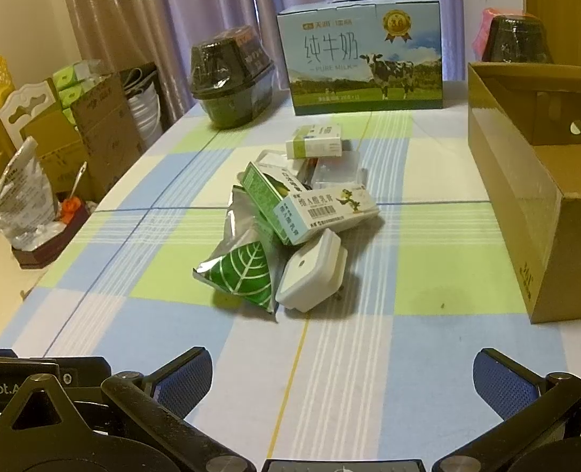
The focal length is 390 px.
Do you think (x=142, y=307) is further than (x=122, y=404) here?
Yes

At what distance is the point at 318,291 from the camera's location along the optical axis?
32.8 centimetres

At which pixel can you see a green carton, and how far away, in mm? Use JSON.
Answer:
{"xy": [265, 196], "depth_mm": 425}

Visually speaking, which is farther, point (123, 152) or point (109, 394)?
point (123, 152)

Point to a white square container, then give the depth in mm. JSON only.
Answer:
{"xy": [311, 274], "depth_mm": 323}

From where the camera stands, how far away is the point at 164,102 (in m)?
1.738

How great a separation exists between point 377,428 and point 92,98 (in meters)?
1.382

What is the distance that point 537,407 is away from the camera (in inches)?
2.55

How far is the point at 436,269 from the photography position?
1.201ft

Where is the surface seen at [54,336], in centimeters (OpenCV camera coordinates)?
(-27.9, 11.1, 39.9)

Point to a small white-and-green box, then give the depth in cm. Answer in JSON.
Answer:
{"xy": [331, 209], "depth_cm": 38.1}

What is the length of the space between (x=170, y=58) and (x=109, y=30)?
446 mm

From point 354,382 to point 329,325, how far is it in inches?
2.46

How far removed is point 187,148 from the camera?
719 mm

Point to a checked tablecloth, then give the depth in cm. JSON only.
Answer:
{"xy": [424, 340], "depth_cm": 30.5}

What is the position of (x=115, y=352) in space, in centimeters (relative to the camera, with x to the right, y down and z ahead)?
(-17.9, 11.3, 36.3)

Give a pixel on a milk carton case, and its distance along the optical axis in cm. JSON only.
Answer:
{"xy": [359, 57], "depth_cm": 62.7}

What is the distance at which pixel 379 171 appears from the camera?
52.4 centimetres

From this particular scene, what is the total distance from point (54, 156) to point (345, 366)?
1.290m

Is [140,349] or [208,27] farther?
[208,27]

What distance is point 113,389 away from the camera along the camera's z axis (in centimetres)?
8.1

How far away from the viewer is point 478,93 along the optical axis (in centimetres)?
41.7

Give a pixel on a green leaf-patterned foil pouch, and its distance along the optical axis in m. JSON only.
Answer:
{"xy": [243, 277], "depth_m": 0.367}
